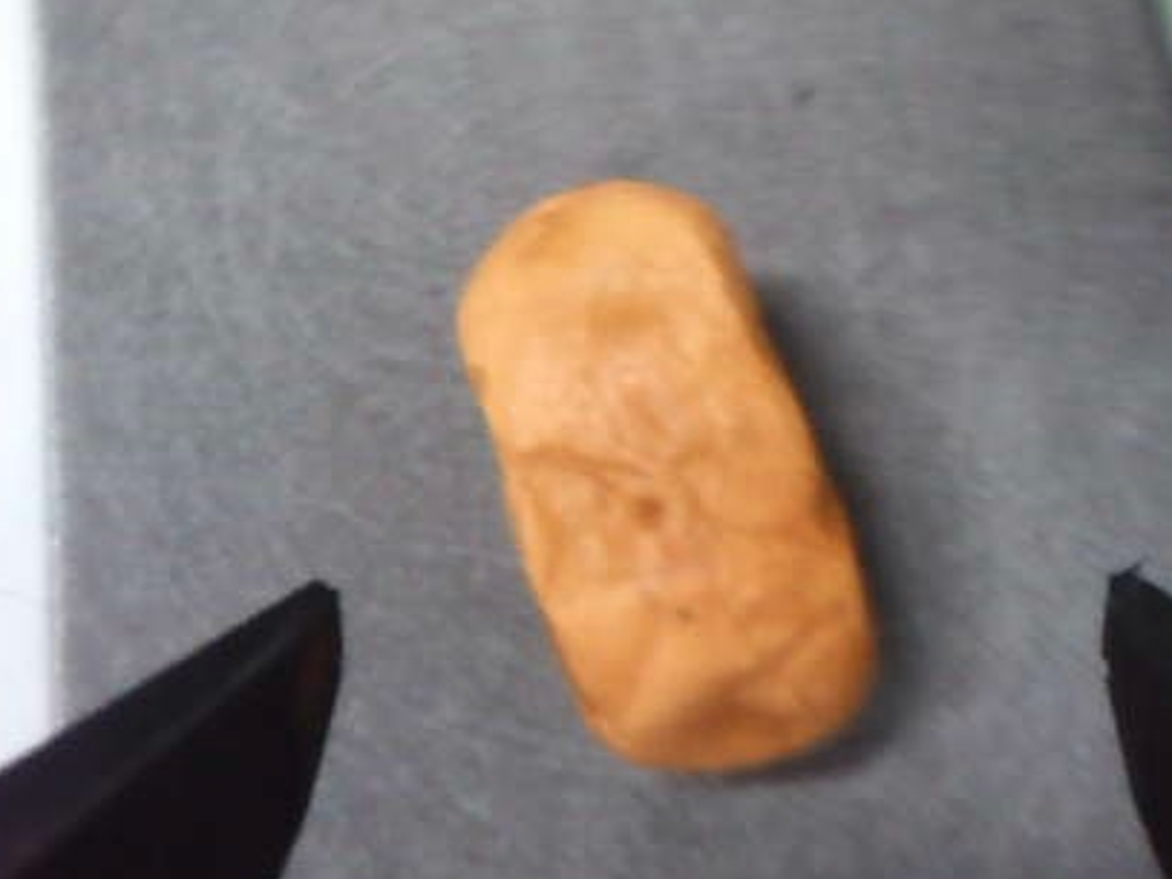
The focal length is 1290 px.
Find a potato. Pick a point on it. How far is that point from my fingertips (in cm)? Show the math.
Where the fingertips would meet: pixel (732, 622), depth ~ 12.3 cm
Potato: pixel (678, 517), depth ~ 18.5 cm
Forward = object depth - fingertip depth = 18.5 - 12.3 = 6.2 cm
Right of the fingertips ~ -0.7 cm
Down from the fingertips ~ 0.0 cm
Total distance = sqrt(forward**2 + right**2 + down**2) = sqrt(6.2**2 + (-0.7)**2 + 0.0**2) = 6.2 cm
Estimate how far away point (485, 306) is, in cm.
19.9
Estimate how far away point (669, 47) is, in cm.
26.0
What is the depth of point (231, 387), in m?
0.234
